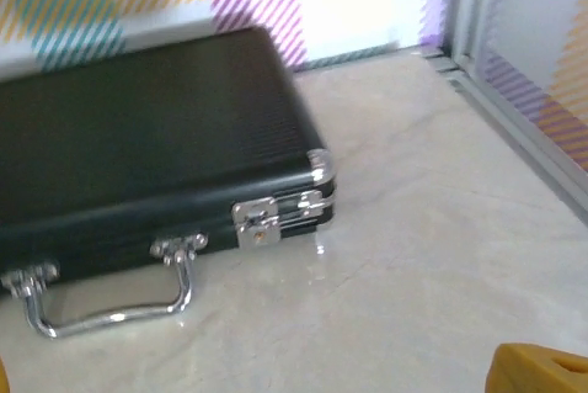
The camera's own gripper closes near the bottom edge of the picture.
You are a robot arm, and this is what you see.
Along the gripper's pointing direction, how far is the fingertip plane from the chrome handle at column 116, row 318 (m)? Round it. Reply in plain English.
Answer:
Along where the gripper points, the separation between its tips and the chrome handle at column 116, row 318 is 0.16 meters.
Measure the sideways offset of the chrome handle at column 116, row 318 from the jaws. (Unit: m) Round it. Reply in plain English.
Answer:
The TCP must translate sideways to align with the chrome handle at column 116, row 318, by 0.08 meters left.
